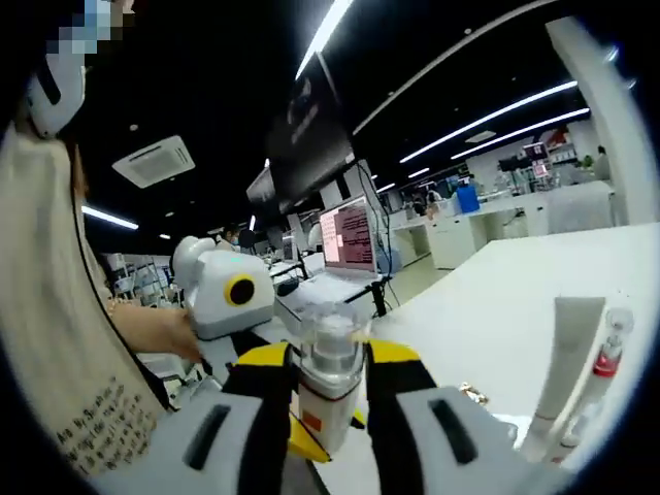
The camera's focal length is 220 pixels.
**Question:** how far away is the surface at x=169, y=365 from the surface at x=463, y=265
In millimetres, please.
**Answer:** roughly 2023mm

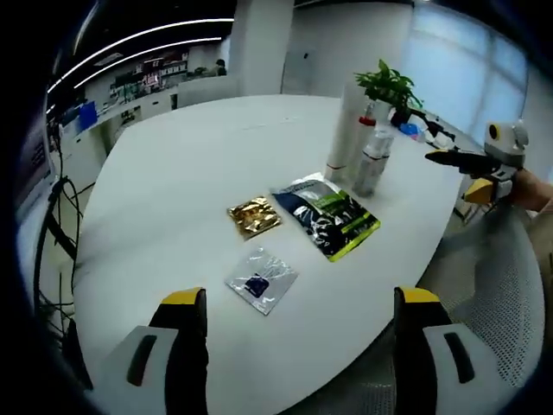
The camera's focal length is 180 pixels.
**Question:** how far away is the surface at x=218, y=166 from the surface at x=392, y=123
In millimetres, please.
**Answer:** roughly 1041mm

